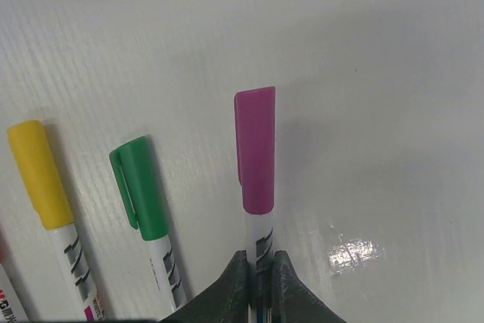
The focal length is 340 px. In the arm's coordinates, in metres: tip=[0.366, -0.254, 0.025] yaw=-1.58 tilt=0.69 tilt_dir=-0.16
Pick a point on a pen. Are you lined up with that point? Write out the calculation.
Pen: pixel (28, 141)
Spot straight below the gripper: (263, 257)
Offset right in the image ≈ -0.088 m
Offset up in the image ≈ 0.050 m
Image right, in the arm's axes = (cos(yaw), sin(yaw)) = (cos(-1.58), sin(-1.58)) = (-0.009, -1.000)
Image up, in the arm's axes = (-sin(yaw), cos(yaw)) = (1.000, -0.009)
Move = offset right × image right + offset up × image up = -0.088 × (-0.009, -1.000) + 0.050 × (1.000, -0.009) = (0.051, 0.088) m
Target = tip + move = (0.366, -0.254) + (0.051, 0.088) = (0.417, -0.166) m
Length of the move = √(0.051² + 0.088²) = 0.102 m
Lined up (within 0.02 m)? 0.102 ≥ 0.02, so no
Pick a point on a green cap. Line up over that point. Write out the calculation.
Green cap: pixel (130, 159)
Spot straight below the gripper: (263, 257)
Offset right in the image ≈ -0.051 m
Offset up in the image ≈ 0.044 m
Image right, in the arm's axes = (cos(yaw), sin(yaw)) = (cos(-1.58), sin(-1.58)) = (-0.009, -1.000)
Image up, in the arm's axes = (-sin(yaw), cos(yaw)) = (1.000, -0.009)
Move = offset right × image right + offset up × image up = -0.051 × (-0.009, -1.000) + 0.044 × (1.000, -0.009) = (0.044, 0.051) m
Target = tip + move = (0.366, -0.254) + (0.044, 0.051) = (0.410, -0.203) m
Length of the move = √(0.044² + 0.051²) = 0.067 m
Already lined up (within 0.02 m)? 0.067 ≥ 0.02, so no
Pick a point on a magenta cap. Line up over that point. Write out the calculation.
Magenta cap: pixel (255, 104)
Spot straight below the gripper: (263, 257)
Offset right in the image ≈ -0.006 m
Offset up in the image ≈ 0.060 m
Image right, in the arm's axes = (cos(yaw), sin(yaw)) = (cos(-1.58), sin(-1.58)) = (-0.009, -1.000)
Image up, in the arm's axes = (-sin(yaw), cos(yaw)) = (1.000, -0.009)
Move = offset right × image right + offset up × image up = -0.006 × (-0.009, -1.000) + 0.060 × (1.000, -0.009) = (0.060, 0.005) m
Target = tip + move = (0.366, -0.254) + (0.060, 0.005) = (0.426, -0.249) m
Length of the move = √(0.060² + 0.005²) = 0.060 m
Already lined up (within 0.02 m)? 0.060 ≥ 0.02, so no
